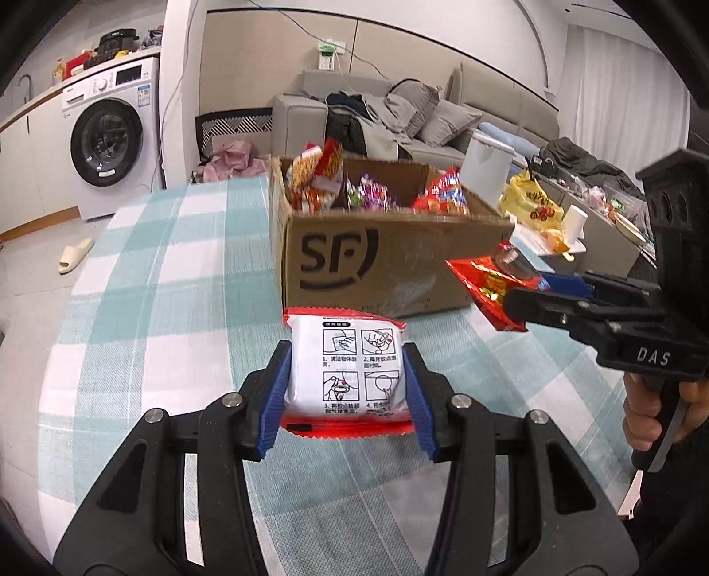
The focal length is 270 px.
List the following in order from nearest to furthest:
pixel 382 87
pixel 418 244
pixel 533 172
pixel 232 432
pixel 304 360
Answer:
1. pixel 232 432
2. pixel 304 360
3. pixel 418 244
4. pixel 533 172
5. pixel 382 87

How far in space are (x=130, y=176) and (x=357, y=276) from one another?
188.7 centimetres

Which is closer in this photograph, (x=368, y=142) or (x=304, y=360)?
(x=304, y=360)

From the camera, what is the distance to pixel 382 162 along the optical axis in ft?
1.21

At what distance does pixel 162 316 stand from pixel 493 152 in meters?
0.98

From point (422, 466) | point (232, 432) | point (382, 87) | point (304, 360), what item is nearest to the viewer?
point (232, 432)

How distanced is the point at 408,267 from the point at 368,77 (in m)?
2.08

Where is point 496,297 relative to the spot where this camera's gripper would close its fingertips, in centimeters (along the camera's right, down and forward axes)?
(10.1, -2.2, 3.3)

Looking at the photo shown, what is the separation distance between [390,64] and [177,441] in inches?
98.70

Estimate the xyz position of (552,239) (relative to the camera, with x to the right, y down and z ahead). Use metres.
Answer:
(0.746, -0.139, 0.776)

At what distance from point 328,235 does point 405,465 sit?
0.20m

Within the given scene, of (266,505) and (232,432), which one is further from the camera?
(266,505)

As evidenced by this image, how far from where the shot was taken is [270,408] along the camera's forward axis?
7.9 centimetres

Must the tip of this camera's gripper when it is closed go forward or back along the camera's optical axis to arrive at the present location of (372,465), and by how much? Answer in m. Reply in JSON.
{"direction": "forward", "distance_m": 0.044}

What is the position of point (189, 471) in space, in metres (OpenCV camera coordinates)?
(-0.121, 0.148, 0.143)

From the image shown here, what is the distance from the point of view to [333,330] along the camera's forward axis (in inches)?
4.76

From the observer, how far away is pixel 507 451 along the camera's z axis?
61 millimetres

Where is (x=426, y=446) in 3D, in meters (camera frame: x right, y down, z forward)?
(0.024, 0.051, 0.069)

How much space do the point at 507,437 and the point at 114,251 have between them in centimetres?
51.8

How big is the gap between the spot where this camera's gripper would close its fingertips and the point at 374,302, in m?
0.14

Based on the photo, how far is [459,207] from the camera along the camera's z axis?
1.001 ft

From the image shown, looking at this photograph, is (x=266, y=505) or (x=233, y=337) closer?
(x=266, y=505)

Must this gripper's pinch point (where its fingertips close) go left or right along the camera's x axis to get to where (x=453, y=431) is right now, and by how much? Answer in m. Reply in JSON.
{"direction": "right", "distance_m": 0.031}

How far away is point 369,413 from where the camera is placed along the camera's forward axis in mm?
103

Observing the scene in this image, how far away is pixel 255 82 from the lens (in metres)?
1.57

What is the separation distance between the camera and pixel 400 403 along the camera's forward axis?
105 mm

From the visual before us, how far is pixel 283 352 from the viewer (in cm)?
10.9
